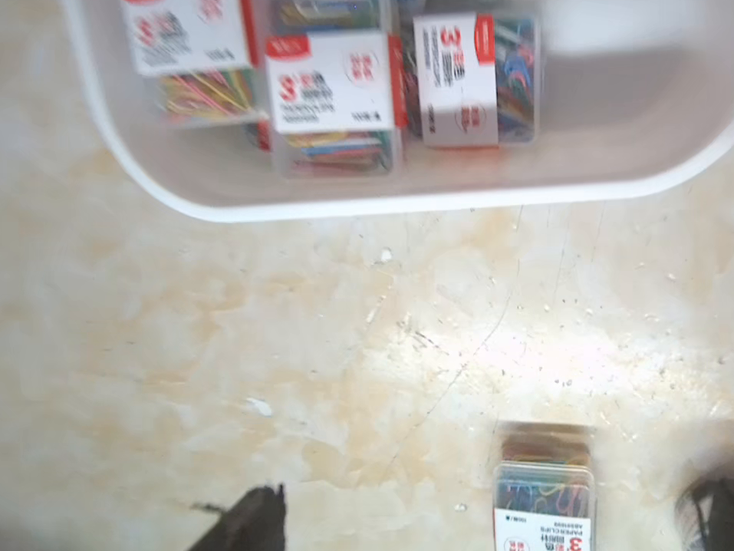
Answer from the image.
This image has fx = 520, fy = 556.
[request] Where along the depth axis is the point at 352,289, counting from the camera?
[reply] 28.4 cm.
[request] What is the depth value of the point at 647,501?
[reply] 25.8 cm.
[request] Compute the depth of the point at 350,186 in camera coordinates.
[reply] 21.0 cm.
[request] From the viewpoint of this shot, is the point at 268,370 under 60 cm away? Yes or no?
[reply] Yes.
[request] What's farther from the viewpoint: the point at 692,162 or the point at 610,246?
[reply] The point at 610,246.
